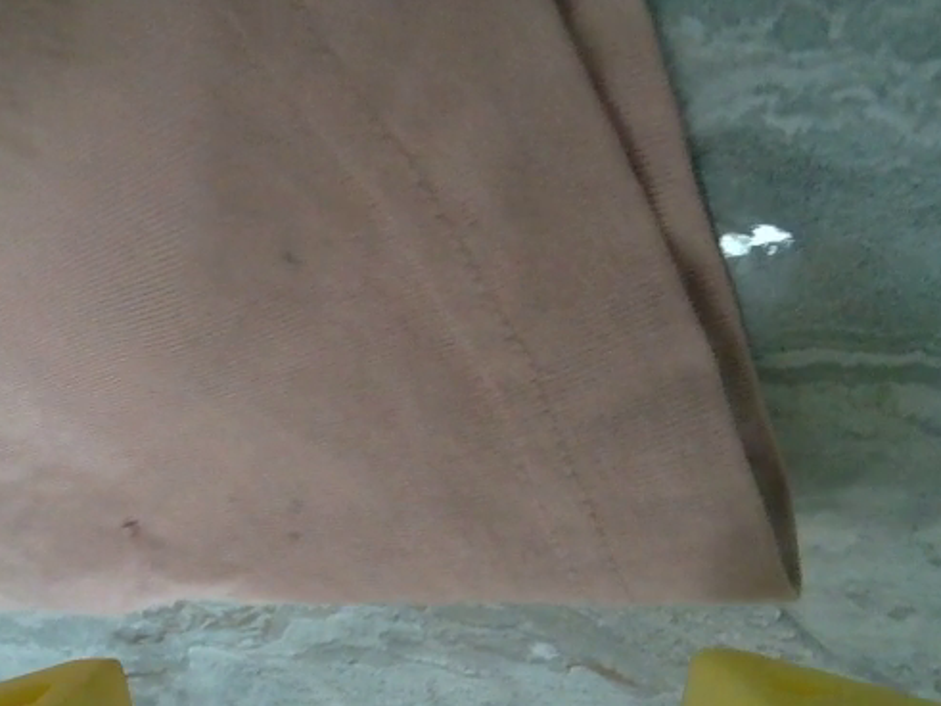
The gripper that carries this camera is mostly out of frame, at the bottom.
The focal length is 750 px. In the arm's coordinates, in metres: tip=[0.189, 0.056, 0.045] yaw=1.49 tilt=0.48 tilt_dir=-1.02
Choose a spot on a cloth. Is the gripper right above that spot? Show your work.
Cloth: pixel (250, 273)
Where the gripper would land: (485, 507)
Offset right in the image ≈ -0.037 m
Offset up in the image ≈ 0.033 m
Image right, in the arm's axes = (cos(yaw), sin(yaw)) = (cos(1.49), sin(1.49)) = (0.081, 0.997)
Image up, in the arm's axes = (-sin(yaw), cos(yaw)) = (-0.997, 0.081)
Move = offset right · image right + offset up · image up = -0.037 · (0.081, 0.997) + 0.033 · (-0.997, 0.081) = (-0.036, -0.034) m
Goal = tip + move = (0.189, 0.056) + (-0.036, -0.034) = (0.153, 0.022) m
Distance to move = √((-0.036)² + (-0.034)²) = 0.050 m
Lined up (within 0.02 m)? 0.050 ≥ 0.02, so no
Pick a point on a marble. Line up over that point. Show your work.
Marble: pixel (842, 75)
Where the gripper would land: (485, 507)
Offset right in the image ≈ 0.029 m
Offset up in the image ≈ 0.066 m
Image right, in the arm's axes = (cos(yaw), sin(yaw)) = (cos(1.49), sin(1.49)) = (0.081, 0.997)
Image up, in the arm's axes = (-sin(yaw), cos(yaw)) = (-0.997, 0.081)
Move = offset right · image right + offset up · image up = 0.029 · (0.081, 0.997) + 0.066 · (-0.997, 0.081) = (-0.063, 0.034) m
Goal = tip + move = (0.189, 0.056) + (-0.063, 0.034) = (0.126, 0.090) m
Distance to move = √((-0.063)² + 0.034²) = 0.072 m
Lined up to begin with (within 0.02 m)? 0.072 ≥ 0.02, so no
